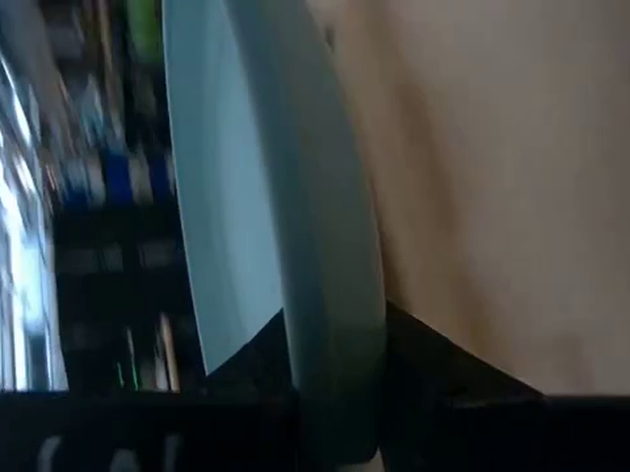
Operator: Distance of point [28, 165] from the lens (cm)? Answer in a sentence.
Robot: I'd say 286.3 cm.
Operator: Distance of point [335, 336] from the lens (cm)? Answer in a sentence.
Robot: I'd say 7.2 cm.
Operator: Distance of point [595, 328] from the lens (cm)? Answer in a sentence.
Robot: I'd say 20.6 cm.
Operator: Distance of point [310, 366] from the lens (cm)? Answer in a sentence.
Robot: I'd say 7.1 cm.
